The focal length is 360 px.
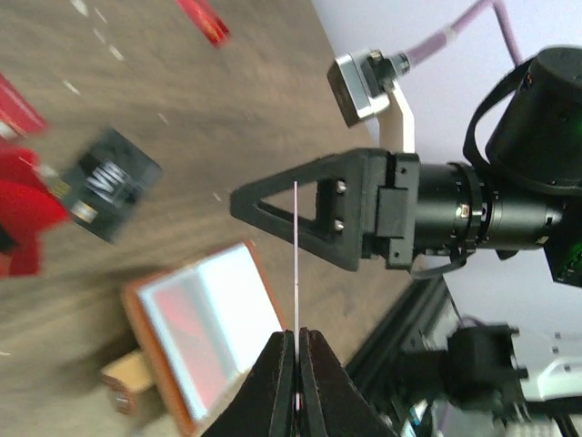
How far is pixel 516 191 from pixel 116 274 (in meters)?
0.268

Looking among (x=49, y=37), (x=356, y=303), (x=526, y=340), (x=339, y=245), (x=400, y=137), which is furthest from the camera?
(x=356, y=303)

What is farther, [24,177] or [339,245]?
[24,177]

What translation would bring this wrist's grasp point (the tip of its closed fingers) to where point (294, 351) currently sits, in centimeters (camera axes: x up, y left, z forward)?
(0.5, 0.1, -1.5)

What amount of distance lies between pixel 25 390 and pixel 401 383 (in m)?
0.403

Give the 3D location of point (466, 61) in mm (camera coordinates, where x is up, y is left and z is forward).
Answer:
(284, -306, 626)

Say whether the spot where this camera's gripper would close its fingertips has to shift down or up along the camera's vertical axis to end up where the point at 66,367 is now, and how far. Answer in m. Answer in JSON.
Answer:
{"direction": "down", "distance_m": 0.052}

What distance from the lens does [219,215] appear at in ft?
1.112

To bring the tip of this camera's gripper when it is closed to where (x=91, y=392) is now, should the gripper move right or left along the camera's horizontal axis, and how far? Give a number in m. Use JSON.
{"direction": "left", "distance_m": 0.125}

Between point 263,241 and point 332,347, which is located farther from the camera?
point 332,347

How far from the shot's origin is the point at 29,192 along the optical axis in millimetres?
223

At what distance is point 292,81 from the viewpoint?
1.741 ft

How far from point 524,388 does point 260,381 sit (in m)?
0.409

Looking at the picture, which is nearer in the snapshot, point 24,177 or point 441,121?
point 24,177

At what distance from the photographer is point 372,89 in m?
0.210

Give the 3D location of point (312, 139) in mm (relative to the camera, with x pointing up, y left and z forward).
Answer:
(119, -26, 519)

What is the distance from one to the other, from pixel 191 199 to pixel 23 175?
0.411 ft

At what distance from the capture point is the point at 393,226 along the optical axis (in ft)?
0.623

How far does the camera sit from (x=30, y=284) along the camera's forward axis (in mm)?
209

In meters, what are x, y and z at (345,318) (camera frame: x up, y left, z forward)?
(-0.119, -0.062, 0.438)

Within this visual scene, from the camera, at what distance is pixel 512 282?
0.670m

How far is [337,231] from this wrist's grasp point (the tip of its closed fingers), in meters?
0.110

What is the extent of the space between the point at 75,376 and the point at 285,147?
0.335 meters

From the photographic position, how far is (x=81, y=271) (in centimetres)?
23.2

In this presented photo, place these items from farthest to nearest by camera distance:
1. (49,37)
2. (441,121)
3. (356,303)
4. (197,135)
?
1. (441,121)
2. (356,303)
3. (197,135)
4. (49,37)

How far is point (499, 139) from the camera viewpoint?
0.202 m

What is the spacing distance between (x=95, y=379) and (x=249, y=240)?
17.8 centimetres
